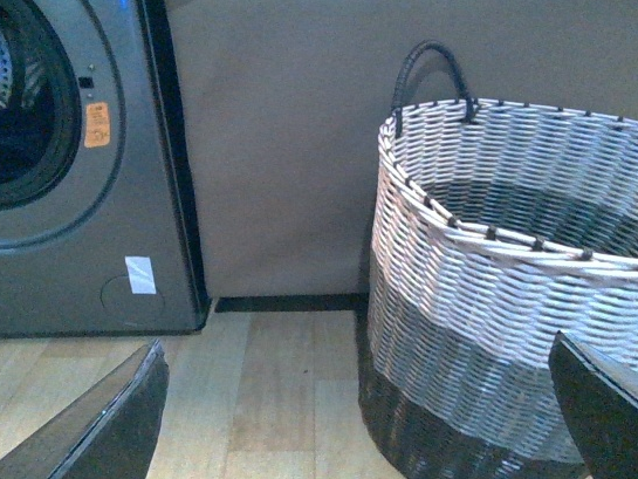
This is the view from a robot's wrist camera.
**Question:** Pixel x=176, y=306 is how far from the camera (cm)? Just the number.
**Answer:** 83.4

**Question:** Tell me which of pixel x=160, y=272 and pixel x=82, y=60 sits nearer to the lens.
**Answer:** pixel x=82, y=60

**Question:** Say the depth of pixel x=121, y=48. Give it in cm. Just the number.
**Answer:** 60.5

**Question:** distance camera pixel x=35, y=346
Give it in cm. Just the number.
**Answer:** 83.4

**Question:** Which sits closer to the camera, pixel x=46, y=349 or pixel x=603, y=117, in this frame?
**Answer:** pixel x=603, y=117

